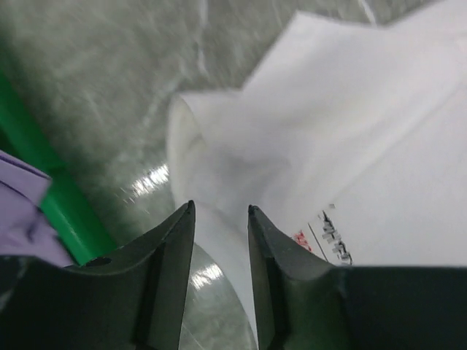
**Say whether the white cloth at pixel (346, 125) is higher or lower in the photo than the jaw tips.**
higher

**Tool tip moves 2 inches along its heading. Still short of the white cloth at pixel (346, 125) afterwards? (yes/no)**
yes

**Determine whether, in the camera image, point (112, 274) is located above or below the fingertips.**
below

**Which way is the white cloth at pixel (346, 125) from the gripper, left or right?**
right

